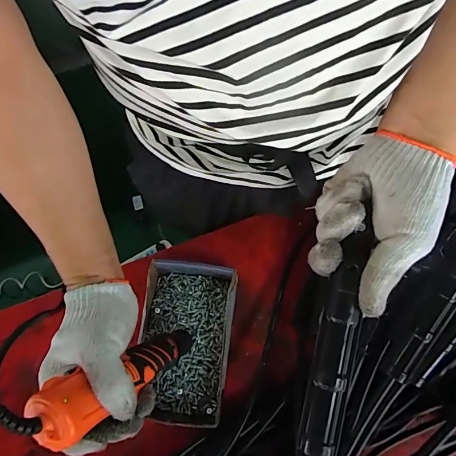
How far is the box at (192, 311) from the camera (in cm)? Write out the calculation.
Opposite edges: (194, 262), (173, 424)
Physical size ≈ 22.5 cm
Apparent size = sqrt((194 - 173)^2 + (424 - 262)^2) = 163 px
Focal length ≈ 380 px
Distance from the camera = focal length * physical size / apparent size = 380 * 22.5 / 163 = 52.5 cm
